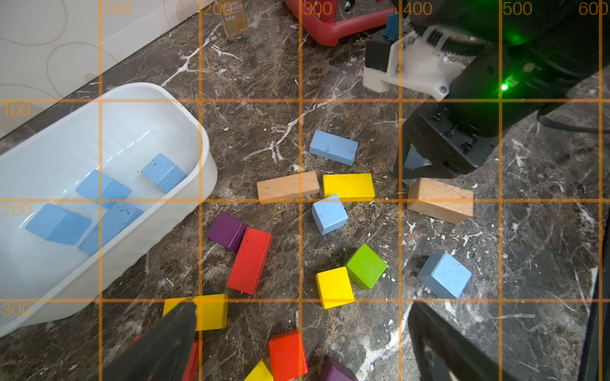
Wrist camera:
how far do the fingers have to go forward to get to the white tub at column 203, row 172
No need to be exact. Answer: 145 mm
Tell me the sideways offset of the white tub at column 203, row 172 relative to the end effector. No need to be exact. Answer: 104 mm left
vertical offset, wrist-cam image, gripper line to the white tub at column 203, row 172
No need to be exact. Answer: 2 mm up
